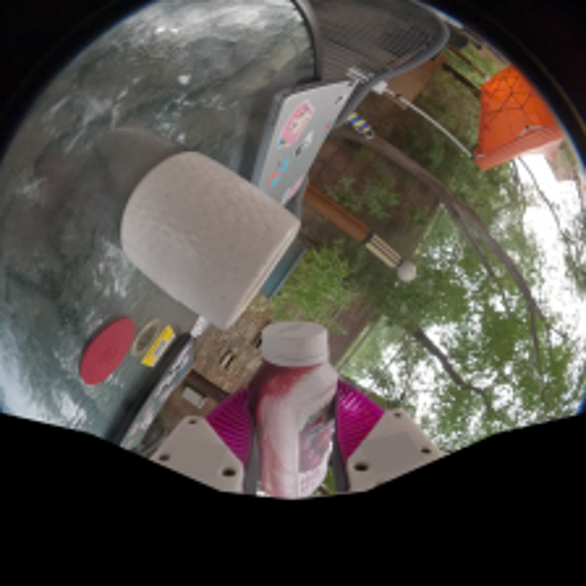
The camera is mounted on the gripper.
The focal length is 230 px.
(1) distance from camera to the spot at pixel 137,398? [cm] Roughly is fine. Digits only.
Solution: 33
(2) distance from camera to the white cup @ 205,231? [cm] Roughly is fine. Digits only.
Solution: 10
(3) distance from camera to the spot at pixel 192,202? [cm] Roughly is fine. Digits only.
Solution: 10
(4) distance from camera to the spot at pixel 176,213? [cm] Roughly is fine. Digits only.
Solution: 10
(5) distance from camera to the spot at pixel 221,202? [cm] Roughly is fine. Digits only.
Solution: 11
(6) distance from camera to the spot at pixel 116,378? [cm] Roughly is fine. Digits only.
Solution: 21
